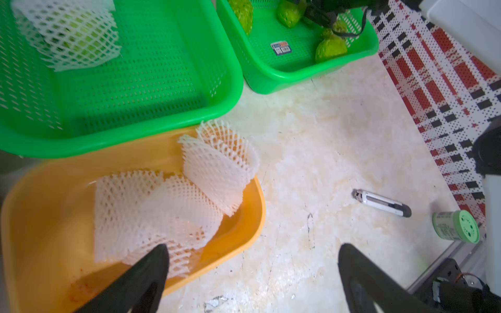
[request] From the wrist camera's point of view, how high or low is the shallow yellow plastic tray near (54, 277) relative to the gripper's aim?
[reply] 99 mm down.
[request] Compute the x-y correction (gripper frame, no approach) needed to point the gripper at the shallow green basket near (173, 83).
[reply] 144 mm to the left / 53 mm up.
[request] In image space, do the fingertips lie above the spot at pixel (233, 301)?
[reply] Yes.
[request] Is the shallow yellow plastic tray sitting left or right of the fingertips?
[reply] Left.
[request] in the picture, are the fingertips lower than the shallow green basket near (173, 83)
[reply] Yes.
